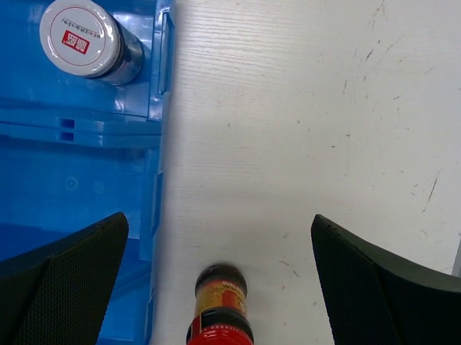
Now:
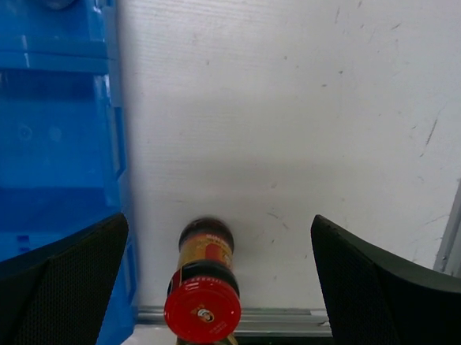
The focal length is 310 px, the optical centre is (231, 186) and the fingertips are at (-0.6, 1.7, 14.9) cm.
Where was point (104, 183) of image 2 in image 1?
[140, 236]
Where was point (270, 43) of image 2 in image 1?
[285, 109]
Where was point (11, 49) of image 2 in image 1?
[90, 131]
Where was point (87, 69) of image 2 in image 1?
[145, 145]
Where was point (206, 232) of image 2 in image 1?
[222, 279]
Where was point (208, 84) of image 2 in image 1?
[228, 143]
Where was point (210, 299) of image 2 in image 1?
out of view
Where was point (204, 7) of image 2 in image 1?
[228, 78]
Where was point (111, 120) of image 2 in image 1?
[154, 184]
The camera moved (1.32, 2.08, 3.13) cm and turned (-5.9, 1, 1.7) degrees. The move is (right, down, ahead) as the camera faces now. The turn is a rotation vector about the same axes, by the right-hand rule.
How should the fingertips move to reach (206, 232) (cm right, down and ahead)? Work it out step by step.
Same point in image 1: (222, 279)
Lens distortion: small
Without the rotation = (222, 279) rotated by (5.9, -1, -1.7) degrees = (219, 245)
Shift in x = 219 − 206 = 13 px
Pixels from centre = 219 − 231 = -12 px
Depth = (focal length × move right − pixels from centre × move ahead) / shift = (310 × 1.32 − (-12) × 3.13) / 13 = (409.2 − (-37.56)) / 13 = 446.76 / 13 = 34.4 cm
Right of the camera = (x − centre x) × depth / focal length = (206 − 231) × 34.4 / 310 = -2.8 cm
Down from the camera = (y − centre y) × depth / focal length = (232 − 186) × 34.4 / 310 = 5.1 cm
From the fingertips = (right, down, depth) − fingertips = (-2.8, 5.1, 34.4) − (-0.6, 1.7, 14.9) = (-2.2, 3.4, 19.5) cm
Is that point where the fingertips would close? no
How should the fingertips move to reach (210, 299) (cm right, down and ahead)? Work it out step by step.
Same point in image 1: out of view, so can't triangulate
Depth ≈ 25.7 cm
Right of the camera = (x − centre x) × depth / focal length = (210 − 231) × 25.7 / 310 = -1.7 cm
Down from the camera = (y − centre y) × depth / focal length = (299 − 186) × 25.7 / 310 = 9.4 cm
From the fingertips = (right, down, depth) − fingertips = (-1.7, 9.4, 25.7) − (-0.6, 1.7, 14.9) = (-1.1, 7.7, 10.8) cm
Is that point where the fingertips would close? no
